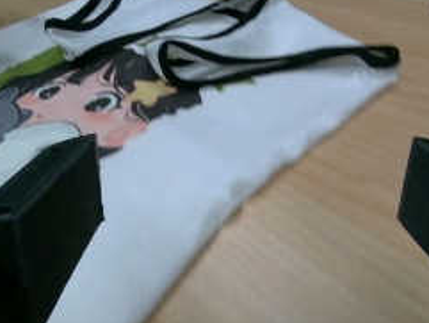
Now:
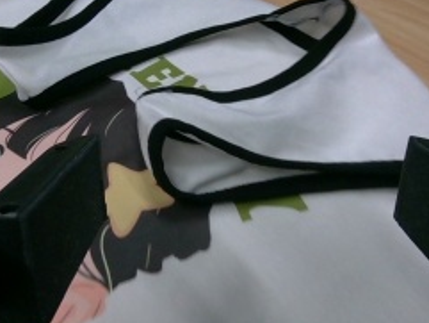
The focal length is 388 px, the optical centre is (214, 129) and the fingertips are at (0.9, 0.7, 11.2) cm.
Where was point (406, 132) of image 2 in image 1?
[310, 41]
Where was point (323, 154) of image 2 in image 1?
[262, 55]
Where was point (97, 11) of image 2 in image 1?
[106, 16]
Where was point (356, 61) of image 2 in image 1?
[275, 14]
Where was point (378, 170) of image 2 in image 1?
[294, 60]
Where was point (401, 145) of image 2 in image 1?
[307, 46]
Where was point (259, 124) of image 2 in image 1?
[221, 45]
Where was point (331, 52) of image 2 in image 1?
[259, 13]
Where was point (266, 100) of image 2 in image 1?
[223, 37]
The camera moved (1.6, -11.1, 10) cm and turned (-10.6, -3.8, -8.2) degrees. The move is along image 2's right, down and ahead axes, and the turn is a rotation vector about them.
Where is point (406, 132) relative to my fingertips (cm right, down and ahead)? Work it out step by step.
Match in image 1: (310, 41)
Lens distortion: small
Corrected for the turn = (310, 41) rotated by (10.6, 3.8, 8.2) degrees = (362, -23)
Disparity in y = -23 - 132 = -155 px
Pixels from centre = -23 - 129 = -152 px
Depth = (focal length × move down - pixels from centre × move ahead) / disparity = (388 × (-11.1) - (-152) × 10) / (-155) = (-4306.8 - (-1520)) / (-155) = -2786.8 / (-155) = 18.0 cm
Right of the camera = (x - centre x) × depth / focal length = (406 - 214) × 18.0 / 388 = 8.9 cm
Down from the camera = (y - centre y) × depth / focal length = (132 - 129) × 18.0 / 388 = 0.1 cm
Offset = (right, down, depth) - fingertips = (8.9, 0.1, 18.0) - (0.9, 0.7, 11.2) = (8.0, -0.6, 6.8) cm
Is that point where the fingertips would close? no
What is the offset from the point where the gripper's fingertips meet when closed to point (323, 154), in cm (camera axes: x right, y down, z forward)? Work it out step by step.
Match in image 1: (262, 55)
Lens distortion: small
Corrected for the turn = (262, 55) rotated by (10.6, 3.8, 8.2) degrees = (308, -14)
Disparity in y = -14 - 154 = -168 px
Pixels from centre = -14 - 129 = -143 px
Depth = (focal length × move down - pixels from centre × move ahead) / disparity = (388 × (-11.1) - (-143) × 10) / (-168) = (-4306.8 - (-1430)) / (-168) = -2876.8 / (-168) = 17.1 cm
Right of the camera = (x - centre x) × depth / focal length = (323 - 214) × 17.1 / 388 = 4.8 cm
Down from the camera = (y - centre y) × depth / focal length = (154 - 129) × 17.1 / 388 = 1.1 cm
Offset = (right, down, depth) - fingertips = (4.8, 1.1, 17.1) - (0.9, 0.7, 11.2) = (3.9, 0.4, 5.9) cm
Is that point where the fingertips would close? no
